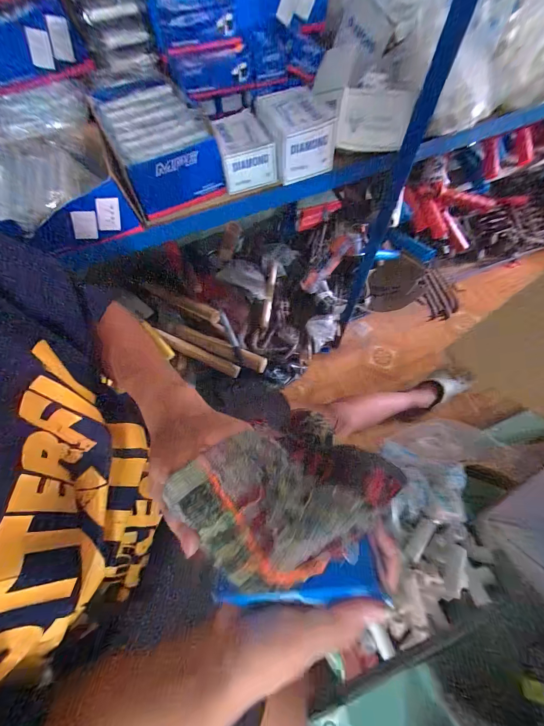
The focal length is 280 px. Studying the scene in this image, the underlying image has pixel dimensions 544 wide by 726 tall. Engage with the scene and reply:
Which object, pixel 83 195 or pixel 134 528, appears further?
pixel 83 195

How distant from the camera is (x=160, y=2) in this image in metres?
0.450

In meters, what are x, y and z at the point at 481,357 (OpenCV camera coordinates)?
(0.826, -0.020, 1.111)

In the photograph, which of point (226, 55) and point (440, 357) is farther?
point (440, 357)

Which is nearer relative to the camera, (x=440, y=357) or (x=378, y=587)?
(x=378, y=587)

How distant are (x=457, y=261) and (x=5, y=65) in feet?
4.469

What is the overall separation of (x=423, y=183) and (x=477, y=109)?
1.049ft

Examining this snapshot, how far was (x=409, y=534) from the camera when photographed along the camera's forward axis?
0.502 meters

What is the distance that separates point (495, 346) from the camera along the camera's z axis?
42.09 inches

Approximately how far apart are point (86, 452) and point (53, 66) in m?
0.636

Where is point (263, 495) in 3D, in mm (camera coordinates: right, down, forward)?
(-6, 87, 185)

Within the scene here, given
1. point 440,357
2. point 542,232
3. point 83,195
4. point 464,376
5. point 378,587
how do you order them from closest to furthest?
point 378,587 < point 83,195 < point 464,376 < point 440,357 < point 542,232

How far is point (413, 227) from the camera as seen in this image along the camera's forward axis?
832 millimetres

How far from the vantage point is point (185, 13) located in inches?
17.09

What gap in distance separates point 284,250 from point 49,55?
2.169 feet

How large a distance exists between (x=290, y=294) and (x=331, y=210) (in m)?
0.390

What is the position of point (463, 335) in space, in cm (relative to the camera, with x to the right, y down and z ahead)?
(76.3, -10.8, 112.0)

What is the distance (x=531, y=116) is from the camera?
0.574 m

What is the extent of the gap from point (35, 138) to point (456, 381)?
3.893 ft

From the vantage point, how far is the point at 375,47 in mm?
525

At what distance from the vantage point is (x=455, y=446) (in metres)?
0.780

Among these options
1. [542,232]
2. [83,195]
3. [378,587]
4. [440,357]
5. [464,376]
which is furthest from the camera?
[542,232]

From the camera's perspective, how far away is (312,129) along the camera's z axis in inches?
16.85
